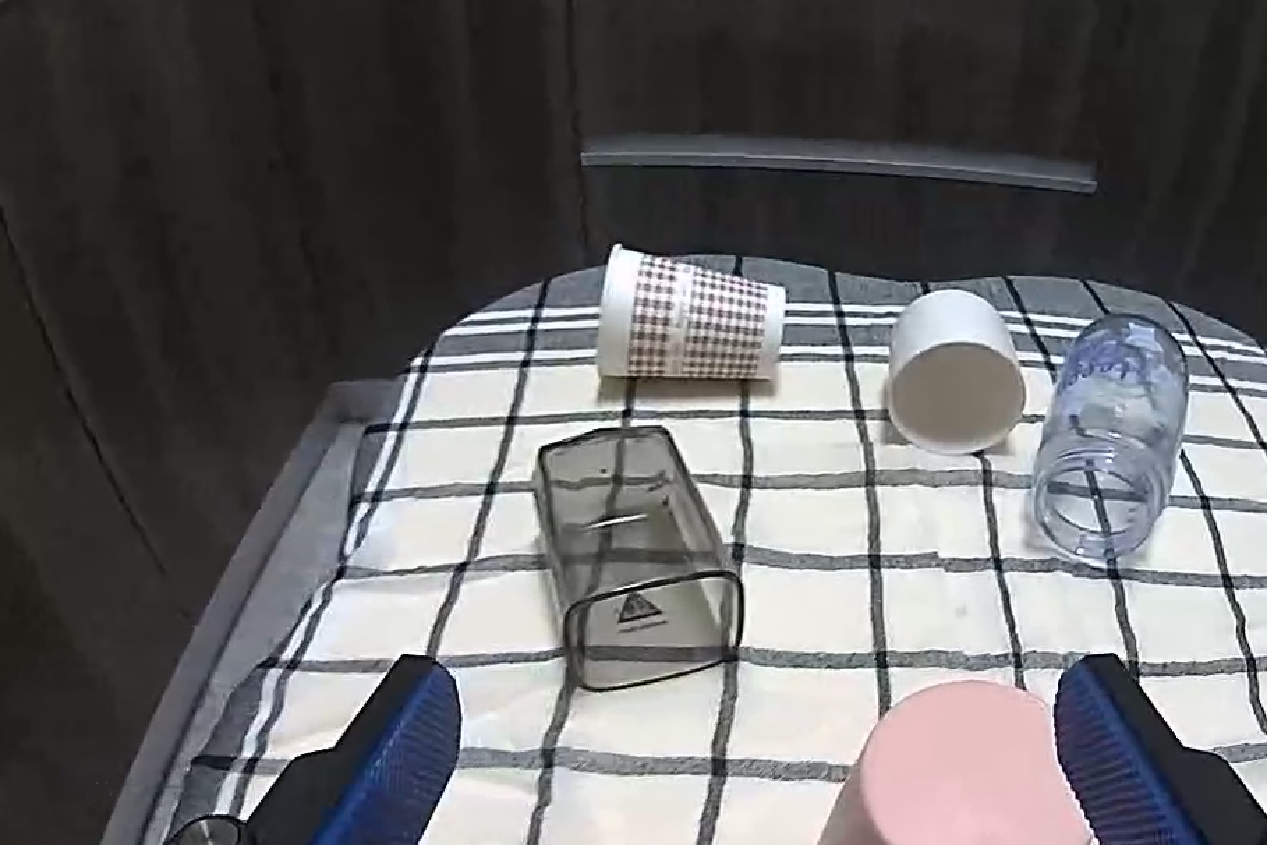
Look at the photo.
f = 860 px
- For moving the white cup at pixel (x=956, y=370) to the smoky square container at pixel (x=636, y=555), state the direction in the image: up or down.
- down
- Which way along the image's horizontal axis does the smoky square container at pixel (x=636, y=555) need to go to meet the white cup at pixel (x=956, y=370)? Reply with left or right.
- right
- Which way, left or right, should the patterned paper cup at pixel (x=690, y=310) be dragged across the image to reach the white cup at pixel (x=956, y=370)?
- right
